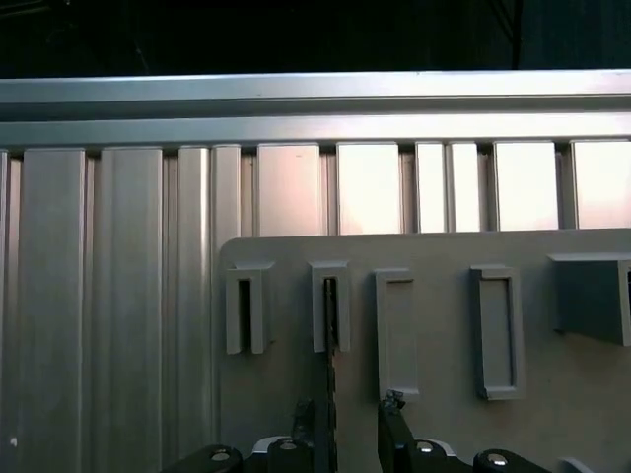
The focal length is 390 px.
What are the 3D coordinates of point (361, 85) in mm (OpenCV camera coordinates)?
(24, -79, 196)

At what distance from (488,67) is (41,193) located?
1089 mm

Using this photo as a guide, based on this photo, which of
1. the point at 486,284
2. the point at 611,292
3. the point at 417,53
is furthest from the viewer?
the point at 417,53

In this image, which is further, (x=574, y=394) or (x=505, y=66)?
(x=505, y=66)

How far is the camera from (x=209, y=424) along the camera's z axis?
0.621ft

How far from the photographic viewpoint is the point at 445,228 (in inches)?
7.65

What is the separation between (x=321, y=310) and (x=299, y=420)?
42mm

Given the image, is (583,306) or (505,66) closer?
(583,306)

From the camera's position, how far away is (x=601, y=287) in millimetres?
158

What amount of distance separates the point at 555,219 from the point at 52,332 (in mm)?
256

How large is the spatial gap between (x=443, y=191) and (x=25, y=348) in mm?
221

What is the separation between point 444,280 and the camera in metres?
0.19

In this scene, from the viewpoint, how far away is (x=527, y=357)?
186 millimetres

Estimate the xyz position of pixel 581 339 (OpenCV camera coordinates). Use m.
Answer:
(0.129, 0.047, 0.187)

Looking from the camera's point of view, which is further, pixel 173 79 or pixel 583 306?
pixel 173 79

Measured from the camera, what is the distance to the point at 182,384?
0.19 metres

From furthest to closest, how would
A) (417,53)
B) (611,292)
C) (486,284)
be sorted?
(417,53) → (486,284) → (611,292)

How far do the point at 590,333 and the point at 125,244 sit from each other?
21.6 centimetres

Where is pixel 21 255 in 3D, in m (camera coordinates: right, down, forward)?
(-0.146, 0.007, 0.192)

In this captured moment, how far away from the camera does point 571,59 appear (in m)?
1.02

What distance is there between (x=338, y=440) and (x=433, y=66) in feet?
3.37

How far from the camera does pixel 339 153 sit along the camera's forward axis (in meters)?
0.20

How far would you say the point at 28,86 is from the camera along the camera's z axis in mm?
193
